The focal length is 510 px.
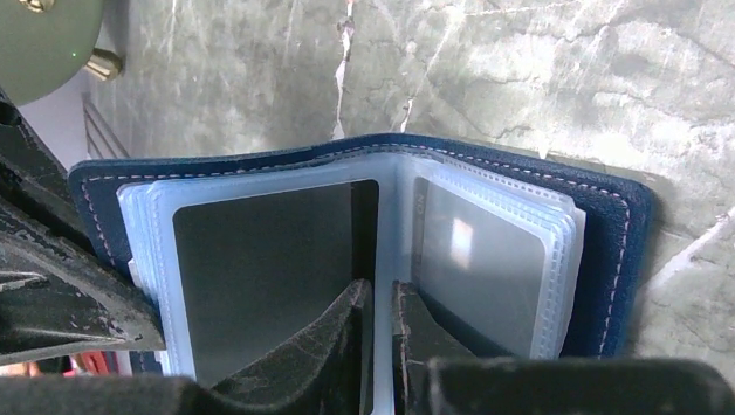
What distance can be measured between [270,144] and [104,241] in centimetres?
10.2

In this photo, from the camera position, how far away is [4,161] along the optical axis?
0.145m

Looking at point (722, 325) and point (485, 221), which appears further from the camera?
point (485, 221)

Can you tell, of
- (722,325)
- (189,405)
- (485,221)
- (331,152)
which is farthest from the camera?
(331,152)

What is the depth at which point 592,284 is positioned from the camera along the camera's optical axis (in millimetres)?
100

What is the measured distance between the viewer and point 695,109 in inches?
3.38

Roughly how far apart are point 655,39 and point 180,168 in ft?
0.360

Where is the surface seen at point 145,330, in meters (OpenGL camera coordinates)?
(-0.058, -0.032, -0.136)

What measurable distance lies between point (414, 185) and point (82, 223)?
0.091m

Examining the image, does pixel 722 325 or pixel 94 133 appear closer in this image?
pixel 722 325

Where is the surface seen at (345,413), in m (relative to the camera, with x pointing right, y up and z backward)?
(-0.004, -0.037, -0.090)

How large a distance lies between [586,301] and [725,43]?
2.08 inches

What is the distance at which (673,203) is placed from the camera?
9.1 centimetres

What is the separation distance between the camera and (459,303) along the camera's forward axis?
125 millimetres

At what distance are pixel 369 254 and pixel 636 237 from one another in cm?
7.3

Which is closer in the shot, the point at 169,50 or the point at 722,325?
the point at 722,325

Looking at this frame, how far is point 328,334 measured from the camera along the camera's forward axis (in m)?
0.098

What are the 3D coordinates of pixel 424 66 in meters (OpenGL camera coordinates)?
(0.016, 0.039, -0.141)

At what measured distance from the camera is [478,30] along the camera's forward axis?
0.124 m

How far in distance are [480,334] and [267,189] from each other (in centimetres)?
6.4

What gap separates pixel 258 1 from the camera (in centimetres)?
21.9

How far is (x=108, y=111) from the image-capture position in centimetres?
52.5

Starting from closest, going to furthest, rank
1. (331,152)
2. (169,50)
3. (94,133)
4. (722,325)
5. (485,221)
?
(722,325) → (485,221) → (331,152) → (169,50) → (94,133)
